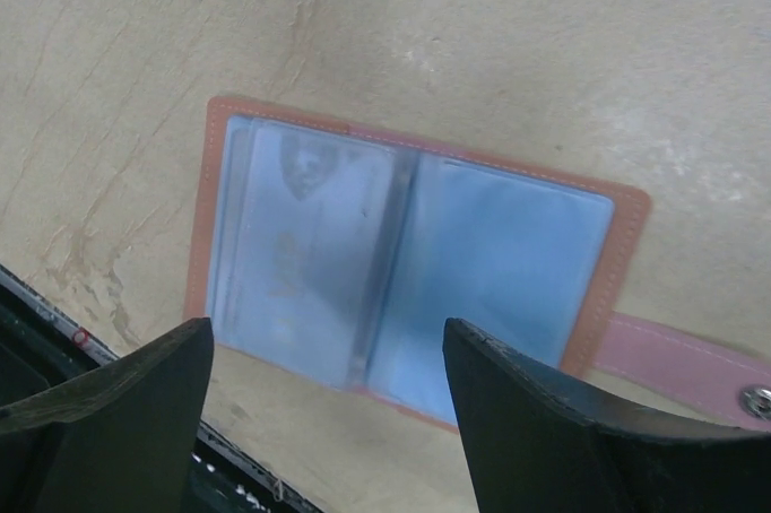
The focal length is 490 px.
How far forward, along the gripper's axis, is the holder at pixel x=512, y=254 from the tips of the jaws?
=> 2.9 cm.
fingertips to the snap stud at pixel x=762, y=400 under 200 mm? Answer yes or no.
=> Yes.
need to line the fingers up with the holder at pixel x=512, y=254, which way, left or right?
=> Right.
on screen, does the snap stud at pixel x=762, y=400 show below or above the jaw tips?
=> Below.
